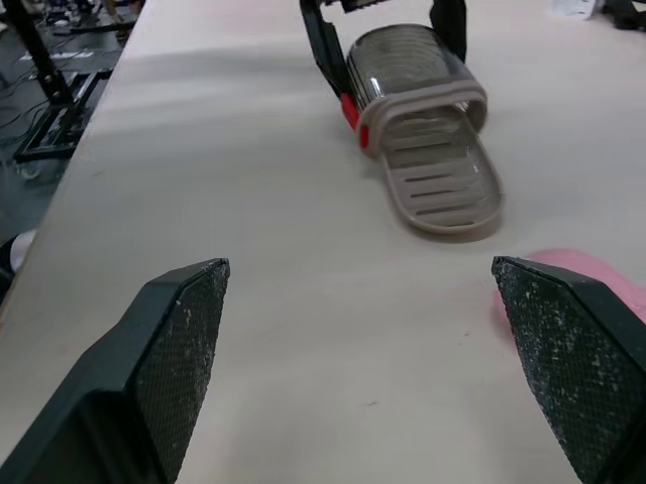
What's the distance to the case at pixel <413, 70> from the camera position in centimeters? Answer: 21.5cm
Identify whichever of the surface at <590, 366> and the surface at <526, 328> lies farther from the camera. Answer: the surface at <526, 328>
Straight-line distance, the surface at <531, 270> to the case at pixel <413, 70> in centimeters? Answer: 16.3cm
What's the depth to the surface at <440, 75> in centimeters? Answer: 21.1cm
Estimate how far from the lens the surface at <191, 344> is. [centimeters] Answer: 7.4cm
In this image, which is closer: the surface at <354, 405> or the surface at <531, 270>? Answer: the surface at <531, 270>
